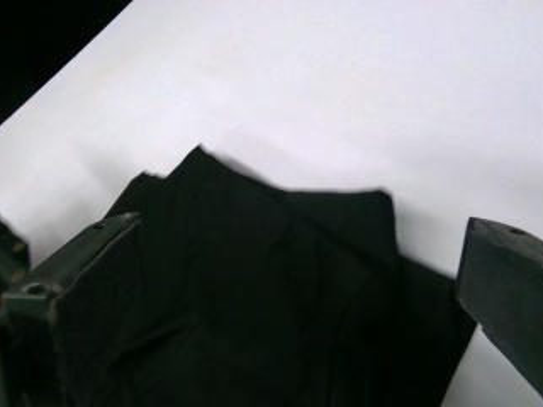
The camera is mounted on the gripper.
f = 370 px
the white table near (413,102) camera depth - 20.6 cm
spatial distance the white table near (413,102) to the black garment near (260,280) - 12.9 cm
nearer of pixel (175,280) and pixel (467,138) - pixel (467,138)
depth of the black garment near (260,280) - 18.6 cm
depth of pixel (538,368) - 6.9 cm
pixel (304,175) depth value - 21.3 cm
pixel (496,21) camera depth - 21.3 cm
